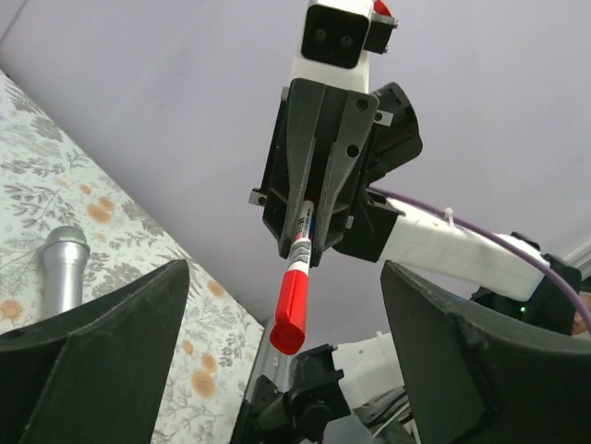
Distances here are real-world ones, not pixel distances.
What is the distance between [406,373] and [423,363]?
0.017 meters

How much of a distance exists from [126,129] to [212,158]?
0.574 feet

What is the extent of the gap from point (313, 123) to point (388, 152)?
5.03 inches

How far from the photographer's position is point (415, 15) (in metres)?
0.593

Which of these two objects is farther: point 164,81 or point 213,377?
point 164,81

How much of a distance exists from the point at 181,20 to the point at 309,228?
0.600 metres

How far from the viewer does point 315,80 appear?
257 millimetres

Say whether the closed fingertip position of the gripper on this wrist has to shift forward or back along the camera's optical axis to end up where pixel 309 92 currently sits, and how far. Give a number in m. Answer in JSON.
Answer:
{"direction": "forward", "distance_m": 0.085}

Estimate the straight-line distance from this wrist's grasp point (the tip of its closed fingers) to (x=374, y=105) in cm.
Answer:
14.0

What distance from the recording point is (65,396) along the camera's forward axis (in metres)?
0.068

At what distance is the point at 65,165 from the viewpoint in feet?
1.915

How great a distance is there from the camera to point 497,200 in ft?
2.164

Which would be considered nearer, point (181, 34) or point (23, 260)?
point (23, 260)

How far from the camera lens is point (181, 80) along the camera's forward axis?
25.92 inches

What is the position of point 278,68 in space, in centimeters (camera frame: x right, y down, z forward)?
(-1.7, -27.5, 63.7)

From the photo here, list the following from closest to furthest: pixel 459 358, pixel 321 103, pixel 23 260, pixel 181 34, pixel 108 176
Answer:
pixel 459 358 → pixel 321 103 → pixel 23 260 → pixel 181 34 → pixel 108 176

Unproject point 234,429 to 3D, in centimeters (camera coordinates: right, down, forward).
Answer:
(-7.1, 26.5, 46.8)

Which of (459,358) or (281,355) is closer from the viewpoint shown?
(459,358)

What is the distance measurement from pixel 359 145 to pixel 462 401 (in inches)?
6.81

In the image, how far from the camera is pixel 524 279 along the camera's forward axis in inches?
15.07

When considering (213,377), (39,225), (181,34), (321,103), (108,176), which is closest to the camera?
(321,103)

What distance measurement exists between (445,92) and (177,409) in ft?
2.068

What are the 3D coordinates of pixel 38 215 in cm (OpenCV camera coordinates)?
(-32.3, -1.2, 46.3)

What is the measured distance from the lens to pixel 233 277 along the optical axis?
29.23 inches

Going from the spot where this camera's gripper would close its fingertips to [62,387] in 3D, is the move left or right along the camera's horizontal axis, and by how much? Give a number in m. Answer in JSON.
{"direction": "left", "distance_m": 0.041}

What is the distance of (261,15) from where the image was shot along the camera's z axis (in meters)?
0.619

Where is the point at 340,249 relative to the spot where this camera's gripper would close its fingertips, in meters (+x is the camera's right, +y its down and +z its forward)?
(0.051, 0.005, 0.199)
